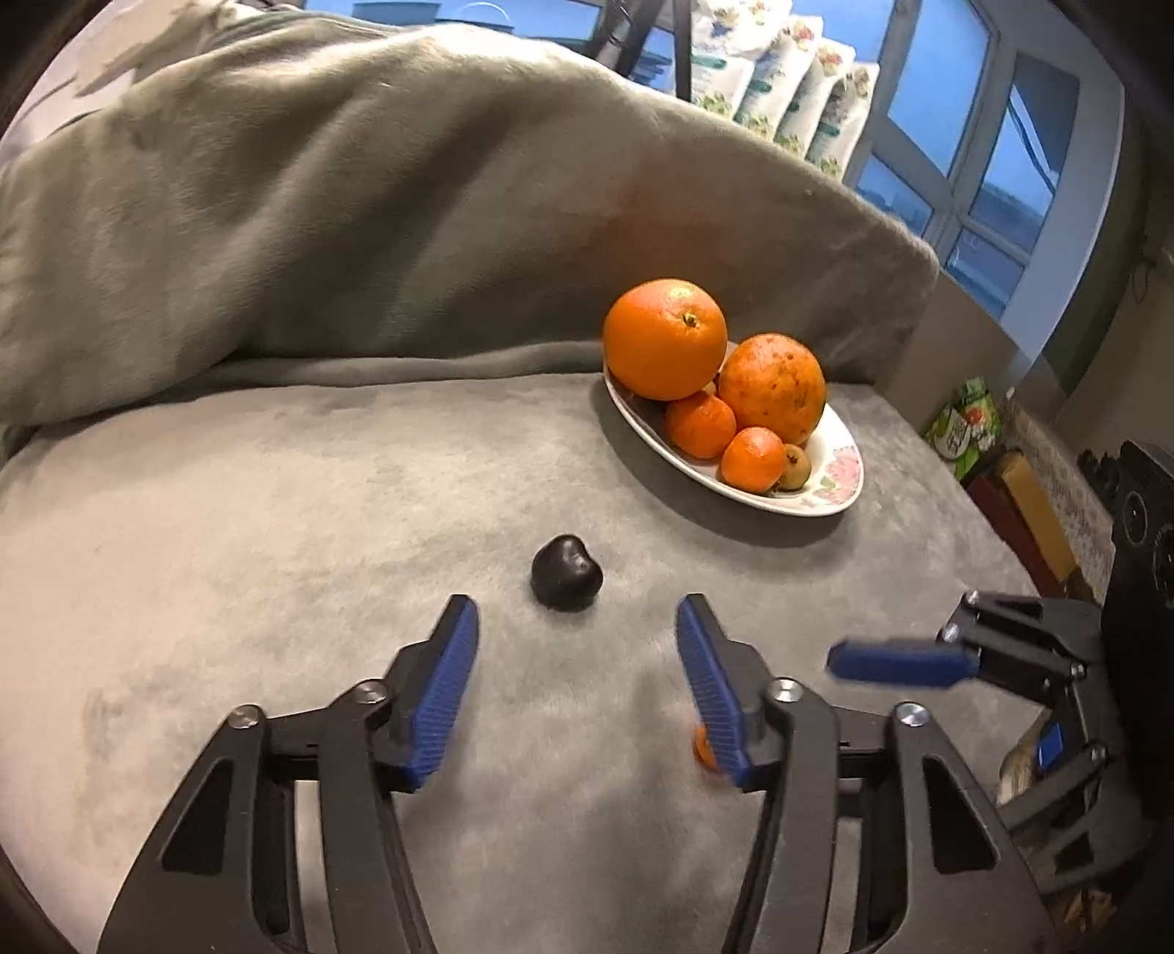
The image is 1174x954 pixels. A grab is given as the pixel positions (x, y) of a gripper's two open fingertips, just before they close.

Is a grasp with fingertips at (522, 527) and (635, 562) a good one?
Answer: No

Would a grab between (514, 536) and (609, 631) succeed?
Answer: Yes

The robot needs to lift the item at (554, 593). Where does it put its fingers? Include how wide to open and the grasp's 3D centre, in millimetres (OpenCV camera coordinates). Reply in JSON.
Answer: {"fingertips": [[506, 558], [624, 604]], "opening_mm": 50, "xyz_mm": [-5, 37, 174]}

